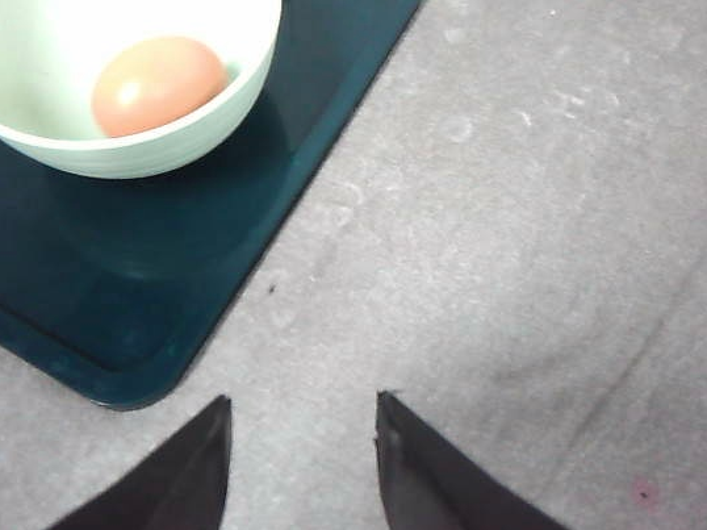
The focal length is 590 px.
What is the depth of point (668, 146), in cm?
27.3
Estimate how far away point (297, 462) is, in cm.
22.2
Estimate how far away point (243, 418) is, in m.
0.23
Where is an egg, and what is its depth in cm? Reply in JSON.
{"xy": [158, 84], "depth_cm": 23.9}
